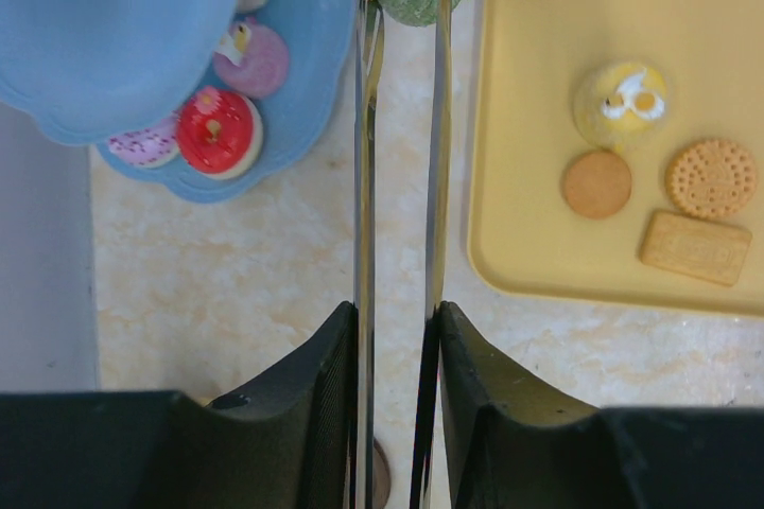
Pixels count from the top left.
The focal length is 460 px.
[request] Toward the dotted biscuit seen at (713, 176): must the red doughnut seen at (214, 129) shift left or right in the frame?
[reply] Right.
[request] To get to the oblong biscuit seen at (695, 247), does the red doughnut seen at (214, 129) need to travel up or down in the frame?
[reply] Down.
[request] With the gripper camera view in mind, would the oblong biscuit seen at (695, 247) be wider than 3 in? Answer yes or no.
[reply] No.
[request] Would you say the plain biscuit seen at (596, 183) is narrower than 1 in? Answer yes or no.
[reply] No.
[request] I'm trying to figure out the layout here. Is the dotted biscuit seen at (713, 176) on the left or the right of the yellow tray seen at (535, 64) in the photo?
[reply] Right.
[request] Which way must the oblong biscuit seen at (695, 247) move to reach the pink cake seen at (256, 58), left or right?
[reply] Left.
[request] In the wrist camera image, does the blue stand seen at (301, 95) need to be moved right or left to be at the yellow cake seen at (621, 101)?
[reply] Right.
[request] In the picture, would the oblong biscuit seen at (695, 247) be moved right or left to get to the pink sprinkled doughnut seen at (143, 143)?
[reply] Left.
